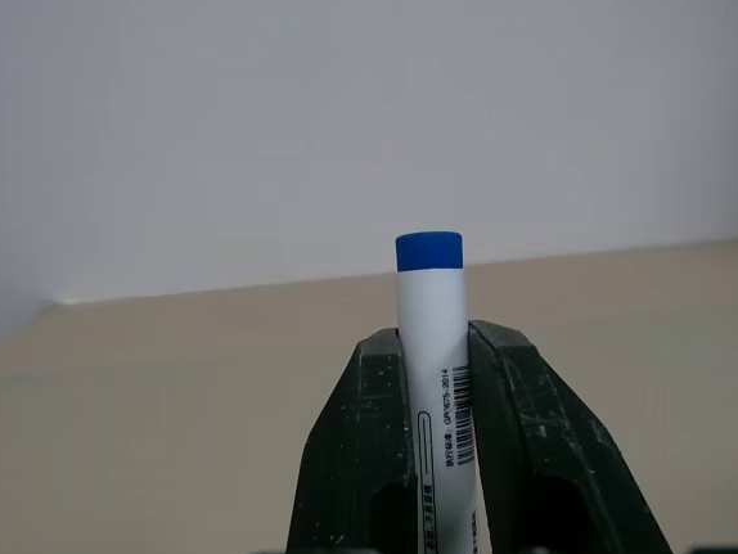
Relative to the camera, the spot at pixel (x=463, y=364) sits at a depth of 3.5 in.
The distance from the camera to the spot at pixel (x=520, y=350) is 3.1 in.
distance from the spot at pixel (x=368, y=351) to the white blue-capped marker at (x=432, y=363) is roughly 0.5 in
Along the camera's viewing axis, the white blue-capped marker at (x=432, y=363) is 3.4 in out.
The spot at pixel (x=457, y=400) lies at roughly 3.5 in from the camera.
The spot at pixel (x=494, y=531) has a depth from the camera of 2.8 in.
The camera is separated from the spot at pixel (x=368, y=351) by 3.2 in.
